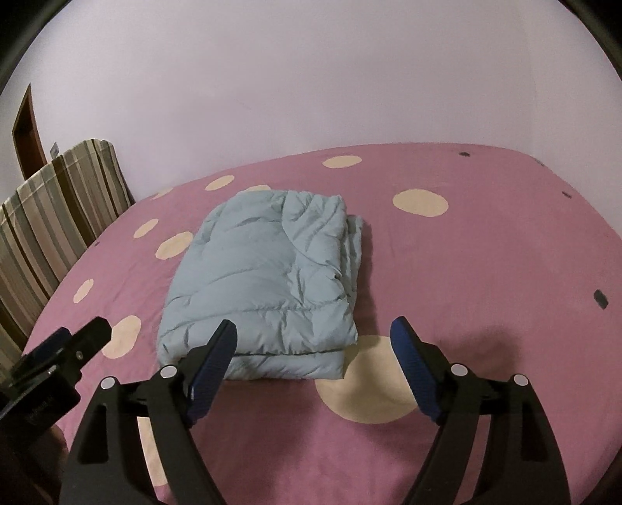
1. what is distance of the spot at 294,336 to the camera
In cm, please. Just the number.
18.7
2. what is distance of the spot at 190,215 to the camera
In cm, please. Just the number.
57.4
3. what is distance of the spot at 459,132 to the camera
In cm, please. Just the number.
62.3
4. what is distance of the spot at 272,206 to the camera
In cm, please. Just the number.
32.8
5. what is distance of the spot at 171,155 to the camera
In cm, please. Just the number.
80.3
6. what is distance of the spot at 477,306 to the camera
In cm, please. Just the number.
22.3
